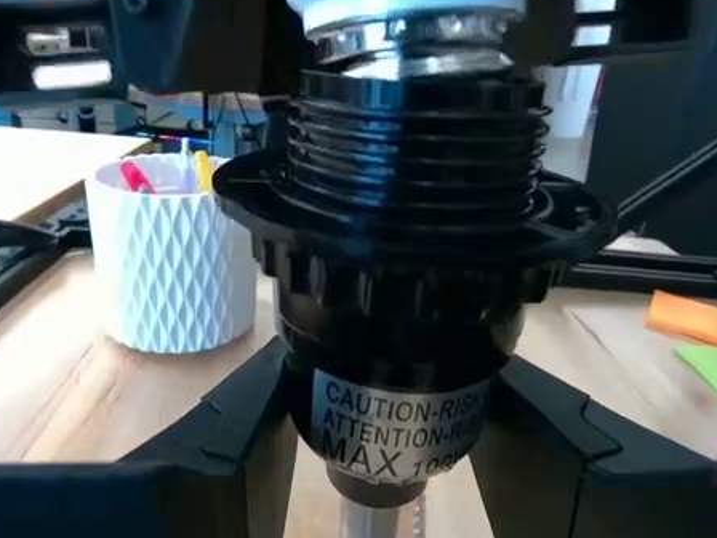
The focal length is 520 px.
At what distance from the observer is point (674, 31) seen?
0.14 meters

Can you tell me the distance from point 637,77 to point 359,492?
129.54 inches

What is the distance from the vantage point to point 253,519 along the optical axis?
6.0cm

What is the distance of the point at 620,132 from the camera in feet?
9.64

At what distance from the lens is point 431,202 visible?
2.58 inches

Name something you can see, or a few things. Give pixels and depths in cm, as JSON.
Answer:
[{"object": "white ribbed cup", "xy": [172, 264], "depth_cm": 33.9}, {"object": "black socket", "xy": [408, 281], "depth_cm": 6.3}]

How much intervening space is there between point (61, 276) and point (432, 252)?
490mm

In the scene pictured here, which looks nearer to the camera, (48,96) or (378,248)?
(378,248)

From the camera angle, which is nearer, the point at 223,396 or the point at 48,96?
the point at 223,396

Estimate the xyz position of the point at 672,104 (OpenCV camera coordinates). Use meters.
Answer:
(1.505, -0.787, 2.516)

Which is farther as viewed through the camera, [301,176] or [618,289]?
[618,289]

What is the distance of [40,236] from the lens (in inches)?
18.33

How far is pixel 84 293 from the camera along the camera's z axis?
44.2 cm

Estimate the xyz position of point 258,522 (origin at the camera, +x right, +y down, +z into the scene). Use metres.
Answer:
(-0.012, 0.031, 0.063)

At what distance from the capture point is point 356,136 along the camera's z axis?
6.6cm

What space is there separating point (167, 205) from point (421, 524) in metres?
0.24

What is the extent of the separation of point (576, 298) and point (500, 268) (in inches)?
19.96

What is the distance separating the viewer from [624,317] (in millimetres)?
500
